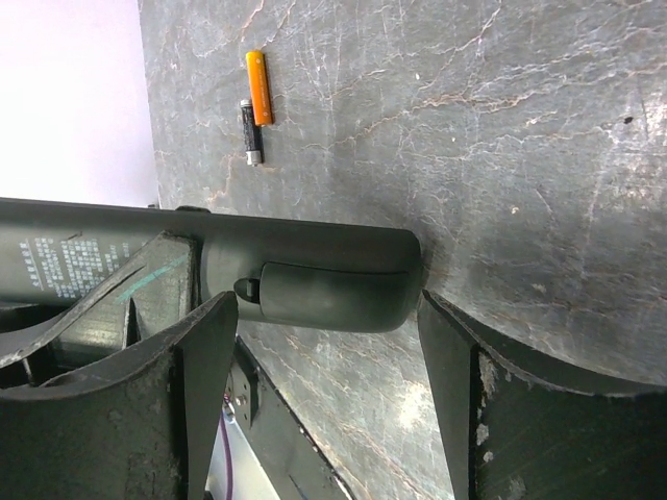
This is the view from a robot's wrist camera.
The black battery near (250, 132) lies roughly 6.3in from the fingertips.
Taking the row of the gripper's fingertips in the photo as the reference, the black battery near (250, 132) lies above it.
